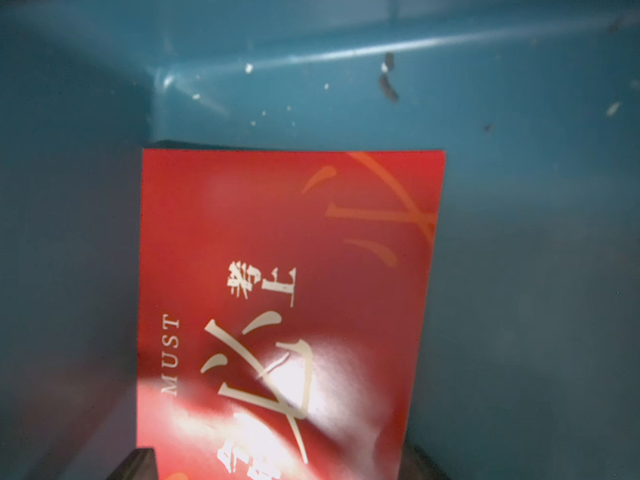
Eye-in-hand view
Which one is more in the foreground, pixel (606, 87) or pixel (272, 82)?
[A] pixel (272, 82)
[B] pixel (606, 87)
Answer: [B]
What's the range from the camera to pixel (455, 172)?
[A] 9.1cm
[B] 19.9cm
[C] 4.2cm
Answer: [A]
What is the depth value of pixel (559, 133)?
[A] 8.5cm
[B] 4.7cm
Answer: [A]
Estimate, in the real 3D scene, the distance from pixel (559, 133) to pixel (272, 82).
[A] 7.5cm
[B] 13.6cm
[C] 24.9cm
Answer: [A]
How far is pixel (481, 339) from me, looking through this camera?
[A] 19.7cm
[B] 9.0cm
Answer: [B]
